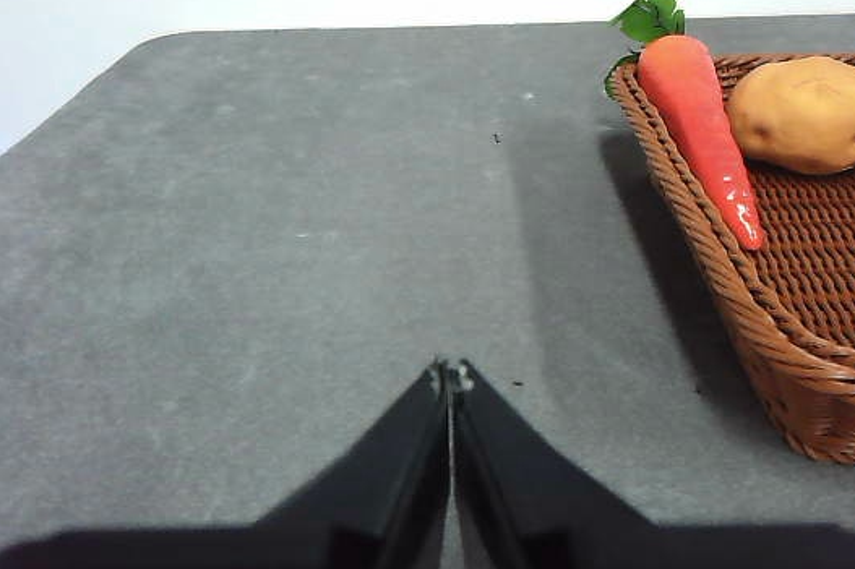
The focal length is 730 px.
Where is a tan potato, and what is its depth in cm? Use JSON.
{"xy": [812, 114], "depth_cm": 40.1}
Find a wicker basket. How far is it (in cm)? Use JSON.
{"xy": [839, 315], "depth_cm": 32.0}
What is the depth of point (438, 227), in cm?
41.1
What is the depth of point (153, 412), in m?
0.294
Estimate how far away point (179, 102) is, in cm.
59.4
